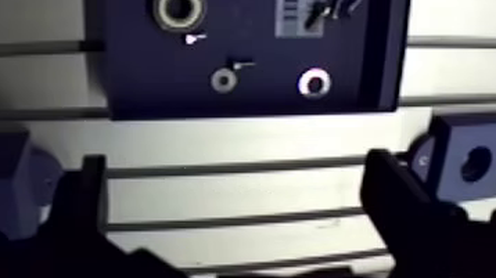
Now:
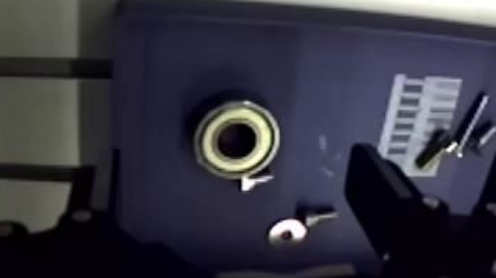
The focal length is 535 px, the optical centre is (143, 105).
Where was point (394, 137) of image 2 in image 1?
[285, 7]
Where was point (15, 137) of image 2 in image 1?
[43, 22]
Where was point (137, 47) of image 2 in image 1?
out of view
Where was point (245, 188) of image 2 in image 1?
[189, 42]
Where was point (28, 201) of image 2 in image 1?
[53, 70]
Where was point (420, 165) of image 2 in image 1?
[308, 26]
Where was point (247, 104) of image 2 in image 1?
out of view
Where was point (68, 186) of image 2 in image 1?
[82, 55]
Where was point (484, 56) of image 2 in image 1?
out of view
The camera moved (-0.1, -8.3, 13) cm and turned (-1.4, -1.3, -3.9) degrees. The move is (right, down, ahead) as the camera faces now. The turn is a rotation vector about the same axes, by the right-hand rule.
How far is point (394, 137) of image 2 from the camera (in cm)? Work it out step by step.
Same point in image 1: (285, 7)
Lens distortion: too large to triangulate
Depth: about 21.7 cm
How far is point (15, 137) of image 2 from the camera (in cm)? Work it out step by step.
Same point in image 1: (43, 22)
Lens distortion: small
Corrected for the turn = (43, 22) rotated by (1.4, 1.3, 3.9) degrees = (61, 3)
Parallax in y = 3 - 137 = -134 px
Pixels from centre = 3 - 105 = -102 px
Depth = (focal length * move down - pixels from centre * move ahead) / parallax = (535 * (-8.3) - (-102) * 13) / (-134) = (-4440.5 - (-1326)) / (-134) = -3114.5 / (-134) = 23.2 cm
